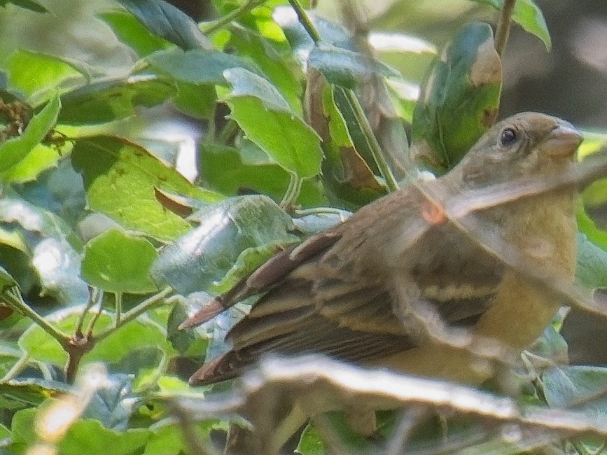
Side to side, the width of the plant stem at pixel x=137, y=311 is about 0.2 centimetres.
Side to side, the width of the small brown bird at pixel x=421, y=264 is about 5.1 centimetres.
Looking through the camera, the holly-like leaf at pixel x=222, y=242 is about 35.2 centimetres away.
